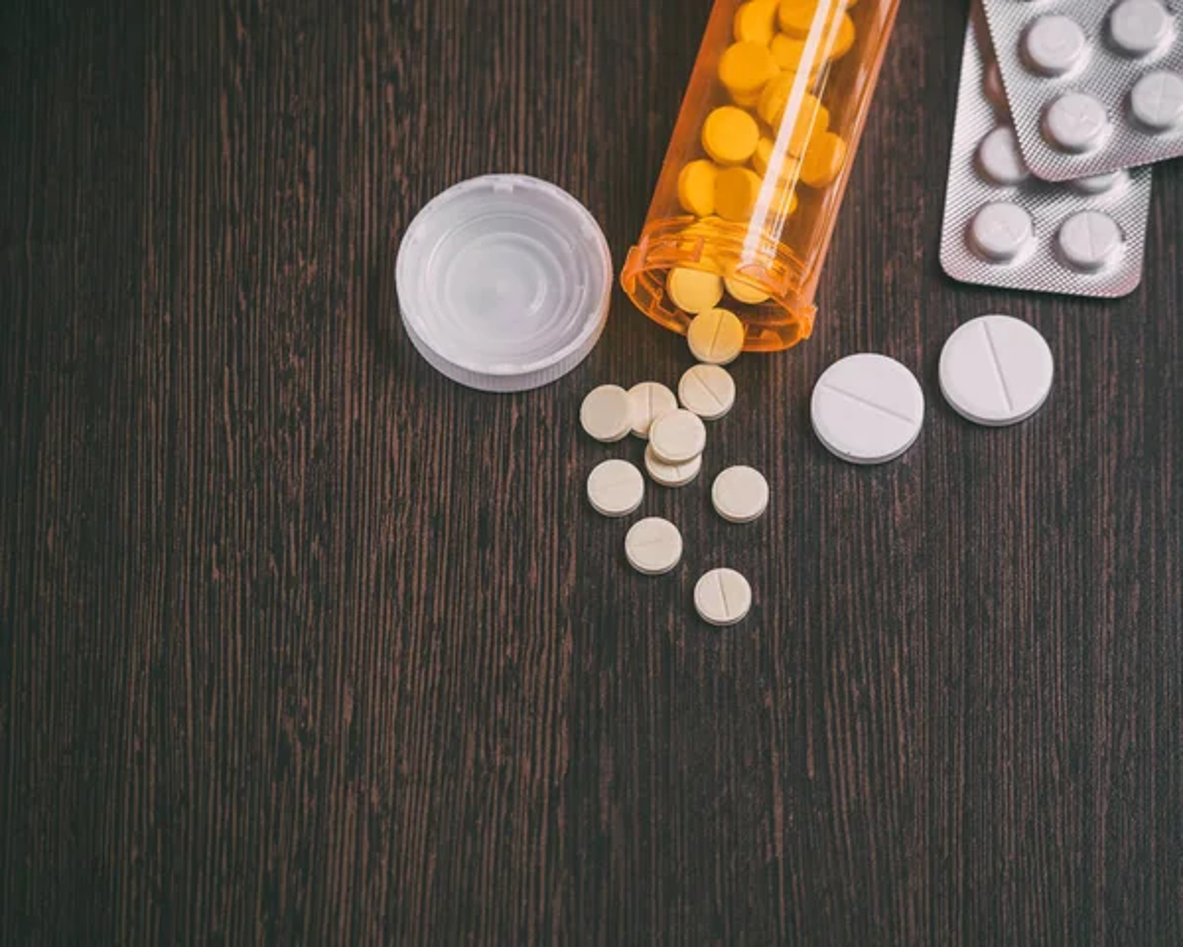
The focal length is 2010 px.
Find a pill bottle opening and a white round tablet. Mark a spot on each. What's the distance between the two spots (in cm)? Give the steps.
Pill bottle opening: at (730, 265), depth ~ 34.5 cm
White round tablet: at (868, 409), depth ~ 35.2 cm
Gap in the image plane ~ 3.5 cm
Depth gap = 35.2 - 34.5 = 0.7 cm
Distance = sqrt(gap in the image plane**2 + depth gap**2) = sqrt(3.5**2 + 0.7**2) = 3.6 cm
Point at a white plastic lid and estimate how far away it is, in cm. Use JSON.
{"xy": [503, 283], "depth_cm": 36.5}
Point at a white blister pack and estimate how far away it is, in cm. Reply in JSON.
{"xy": [1032, 208], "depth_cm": 35.8}
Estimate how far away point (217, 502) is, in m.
0.36
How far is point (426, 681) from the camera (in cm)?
35.1
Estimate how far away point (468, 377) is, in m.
0.36
